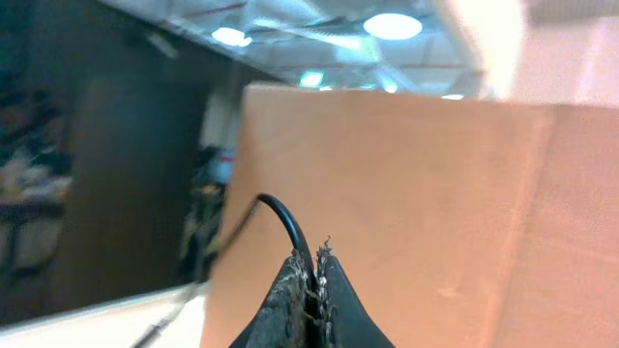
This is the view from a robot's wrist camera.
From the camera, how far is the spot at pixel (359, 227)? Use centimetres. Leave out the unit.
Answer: 37.0
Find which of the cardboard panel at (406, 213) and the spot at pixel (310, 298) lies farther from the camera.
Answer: cardboard panel at (406, 213)
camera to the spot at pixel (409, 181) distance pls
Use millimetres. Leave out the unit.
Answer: 333
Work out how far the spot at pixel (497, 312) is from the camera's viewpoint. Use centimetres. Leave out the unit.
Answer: 28.3
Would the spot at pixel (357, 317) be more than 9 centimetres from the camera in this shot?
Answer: No
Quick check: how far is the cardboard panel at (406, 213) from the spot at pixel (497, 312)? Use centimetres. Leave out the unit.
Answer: 12.0
